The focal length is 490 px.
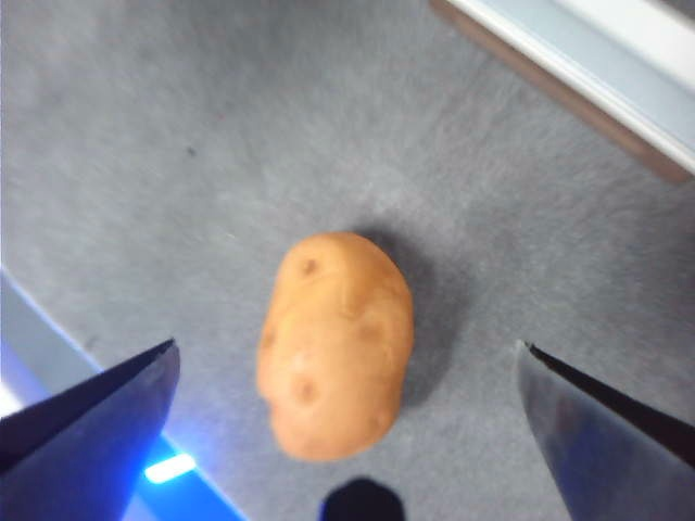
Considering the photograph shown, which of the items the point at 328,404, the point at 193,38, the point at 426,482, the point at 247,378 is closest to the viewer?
the point at 328,404

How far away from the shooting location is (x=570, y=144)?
221 millimetres

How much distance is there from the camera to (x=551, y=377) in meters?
0.10

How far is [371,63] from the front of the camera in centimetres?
24.5

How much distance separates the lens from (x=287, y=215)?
9.73 inches

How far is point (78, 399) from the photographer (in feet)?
0.25

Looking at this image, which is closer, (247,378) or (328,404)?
(328,404)

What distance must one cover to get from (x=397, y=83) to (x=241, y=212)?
0.10 m

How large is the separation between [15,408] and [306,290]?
20.5cm

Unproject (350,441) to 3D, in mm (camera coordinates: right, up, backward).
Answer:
(-2, -69, -186)

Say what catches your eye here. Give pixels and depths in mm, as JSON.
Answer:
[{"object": "potato", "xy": [335, 345], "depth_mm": 181}]

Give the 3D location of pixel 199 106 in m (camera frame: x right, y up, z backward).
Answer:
(-0.084, 0.082, -0.264)

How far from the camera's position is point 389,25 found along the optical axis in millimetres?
245

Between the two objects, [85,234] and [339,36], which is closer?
[339,36]

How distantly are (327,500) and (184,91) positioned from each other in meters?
0.22

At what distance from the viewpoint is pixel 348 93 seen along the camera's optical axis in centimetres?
24.6

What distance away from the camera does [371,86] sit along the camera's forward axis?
0.24 meters

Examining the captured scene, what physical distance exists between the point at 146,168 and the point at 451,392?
197 millimetres
